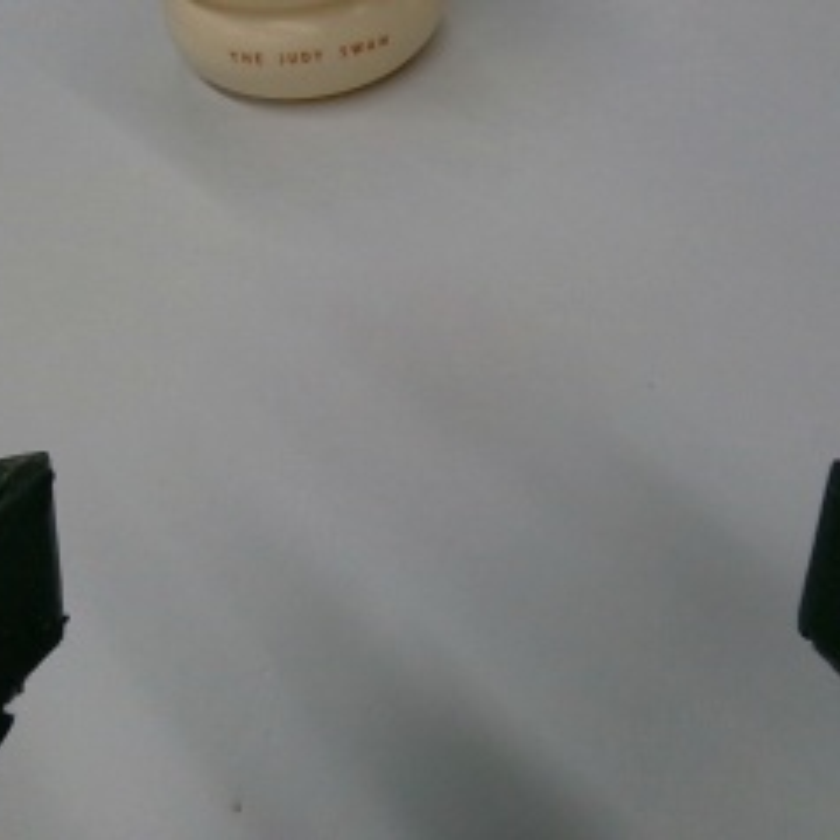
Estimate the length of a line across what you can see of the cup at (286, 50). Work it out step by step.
True span ≈ 8.4 cm
Endpoints: (180, 50), (421, 50)
Span in the image = 421 - 180 = 241 px
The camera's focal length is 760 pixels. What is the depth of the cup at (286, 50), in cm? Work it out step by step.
Depth = focal length · true span / span in the image = 760 · 8.4 / 241 = 26.5 cm
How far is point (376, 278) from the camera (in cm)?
21.8
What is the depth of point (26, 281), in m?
0.233
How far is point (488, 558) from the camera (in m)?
0.167
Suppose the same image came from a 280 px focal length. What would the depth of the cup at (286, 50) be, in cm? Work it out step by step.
Depth = focal length · true span / span in the image = 280 · 8.4 / 241 = 9.8 cm
